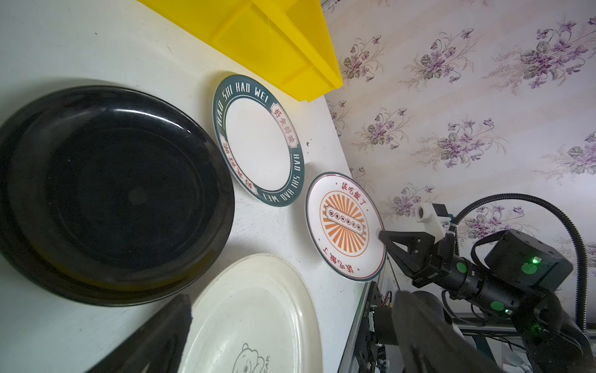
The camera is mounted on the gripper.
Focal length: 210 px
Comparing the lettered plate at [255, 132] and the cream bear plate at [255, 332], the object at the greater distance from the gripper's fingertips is the lettered plate.
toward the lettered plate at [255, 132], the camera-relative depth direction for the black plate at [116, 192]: farther
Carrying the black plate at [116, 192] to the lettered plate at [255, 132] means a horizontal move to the right in the frame.
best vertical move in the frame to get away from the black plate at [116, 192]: down
